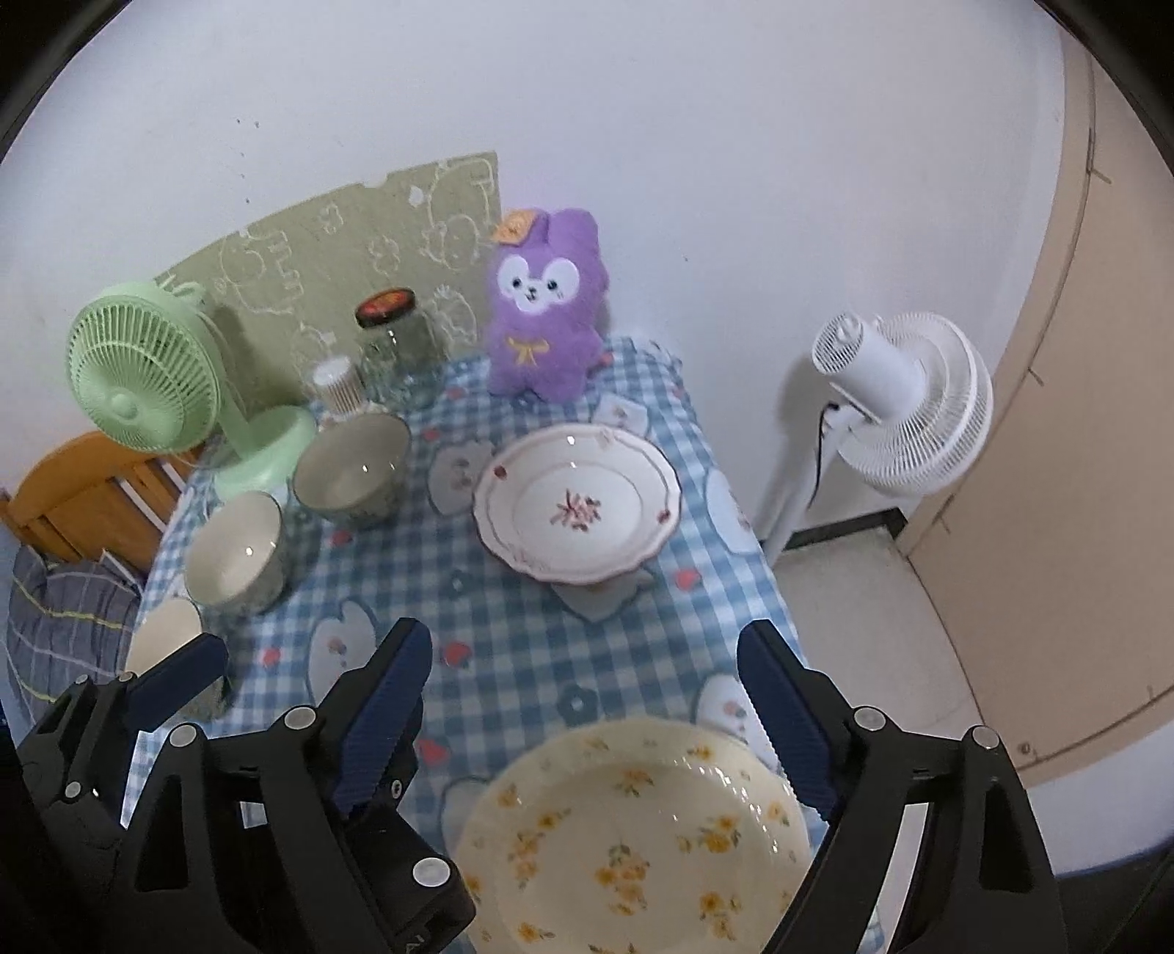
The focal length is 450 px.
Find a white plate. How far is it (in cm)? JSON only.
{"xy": [572, 505], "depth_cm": 40.7}
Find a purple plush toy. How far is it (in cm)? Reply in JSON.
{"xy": [548, 279], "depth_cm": 42.9}
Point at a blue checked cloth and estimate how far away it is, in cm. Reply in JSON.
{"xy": [532, 660], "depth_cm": 32.1}
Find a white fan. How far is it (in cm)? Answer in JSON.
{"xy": [910, 428], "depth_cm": 48.9}
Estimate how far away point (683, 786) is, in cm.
22.6
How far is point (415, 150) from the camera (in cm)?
35.2
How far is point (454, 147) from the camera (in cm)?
36.1
